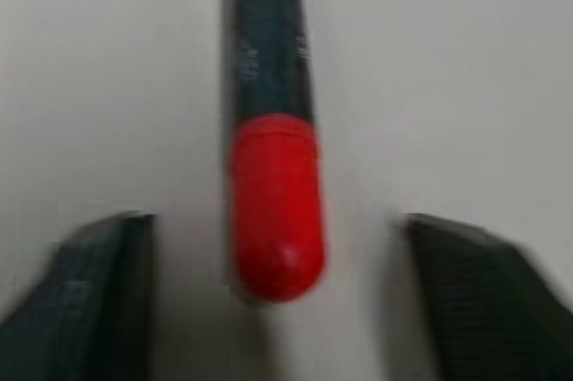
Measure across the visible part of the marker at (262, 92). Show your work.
Actual span ≈ 1.4 cm
Edges: (235, 94), (311, 90)
Span in pixels = √((311 − 235)² + (94 − 90)²) = 76 px
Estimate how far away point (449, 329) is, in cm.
8.0
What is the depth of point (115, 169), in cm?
10.8
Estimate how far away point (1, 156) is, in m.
0.110
